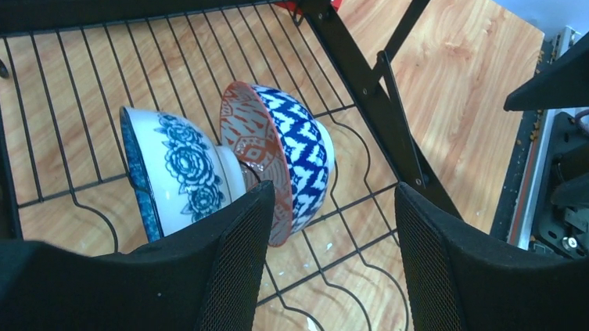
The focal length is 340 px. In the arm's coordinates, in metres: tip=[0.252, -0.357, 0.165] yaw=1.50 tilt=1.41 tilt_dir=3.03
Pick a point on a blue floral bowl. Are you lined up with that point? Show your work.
Blue floral bowl: at (184, 172)
Going straight down, the gripper lands at: (289, 259)
Offset right in the picture ≈ -0.069 m
Offset up in the picture ≈ 0.014 m
Picture right, in the arm's axes = (cos(yaw), sin(yaw)) = (cos(1.50), sin(1.50)) = (0.071, 0.997)
Picture up, in the arm's axes = (-sin(yaw), cos(yaw)) = (-0.997, 0.071)
Move = offset right × picture right + offset up × picture up = -0.069 × (0.071, 0.997) + 0.014 × (-0.997, 0.071) = (-0.019, -0.068) m
Target = tip + move = (0.252, -0.357) + (-0.019, -0.068) = (0.233, -0.425) m
Distance to move = √((-0.019)² + (-0.068)²) = 0.071 m
Lined up (within 0.02 m)? 0.071 ≥ 0.02, so no
